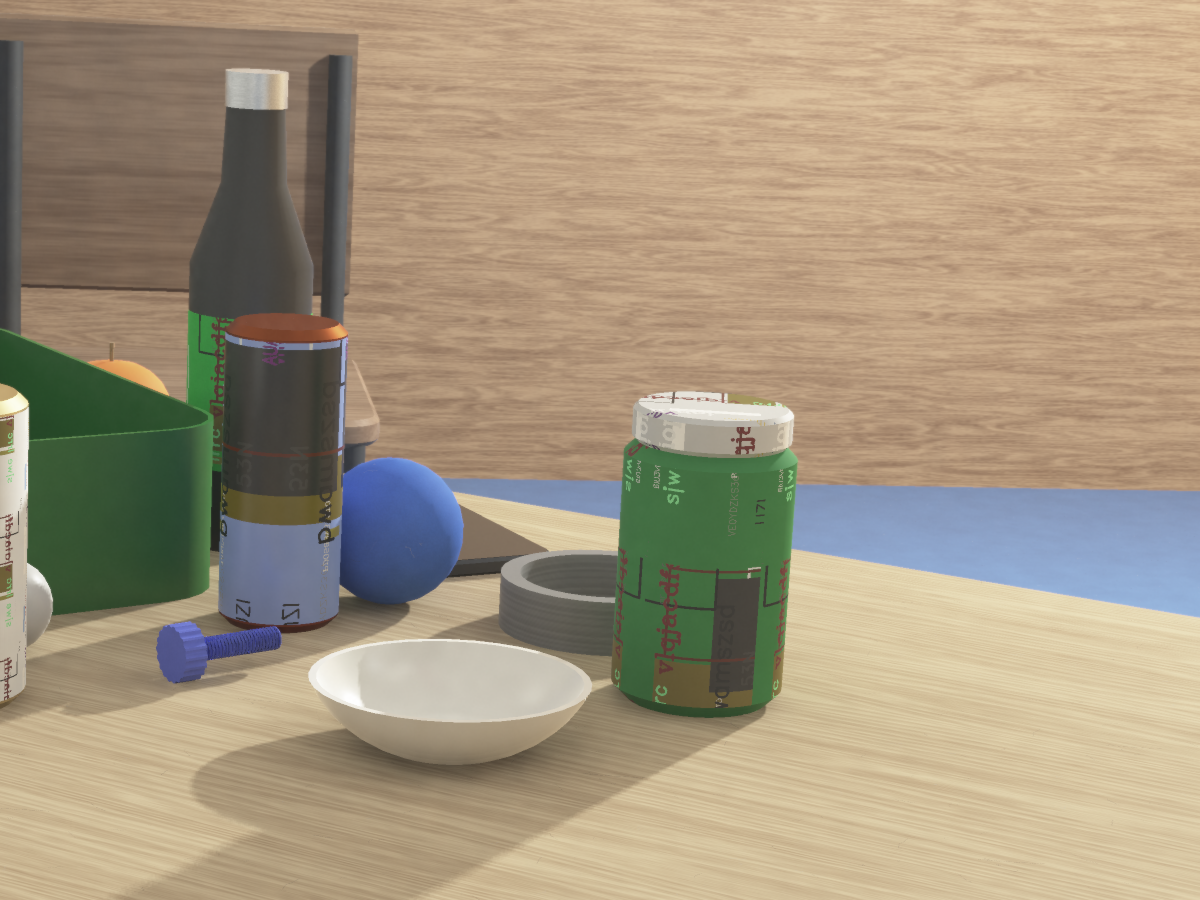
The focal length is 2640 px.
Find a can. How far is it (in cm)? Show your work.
Location: (282, 471)
Edge pixels: (276, 626), (287, 313)
Apparent size = √((287 − 276)² + (626 − 313)²) = 313 px
True size ≈ 13.6 cm
Depth = focal length × true size / apparent size = 2640 × 13.6 / 313 = 114.7 cm
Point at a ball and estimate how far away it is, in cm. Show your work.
Location: (397, 531)
Edge pixels: (401, 458), (401, 602)
Apparent size = 602 − 458 = 144 px
True size ≈ 6.5 cm
Depth = focal length × true size / apparent size = 2640 × 6.5 / 144 = 119.2 cm
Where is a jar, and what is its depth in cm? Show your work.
Location: (704, 554)
Edge pixels: (692, 716), (715, 392)
Apparent size = √((715 − 692)² + (716 − 392)²) = 325 px
True size ≈ 13.2 cm
Depth = focal length × true size / apparent size = 2640 × 13.2 / 325 = 107.2 cm
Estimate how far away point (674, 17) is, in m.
4.557
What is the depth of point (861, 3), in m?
4.605
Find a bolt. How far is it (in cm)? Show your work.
Location: (195, 650)
Edge pixels: (157, 656), (280, 636)
Apparent size = √((280 − 157)² + (656 − 636)²) = 125 px
True size ≈ 5.3 cm
Depth = focal length × true size / apparent size = 2640 × 5.3 / 125 = 111.9 cm
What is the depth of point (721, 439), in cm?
103.6
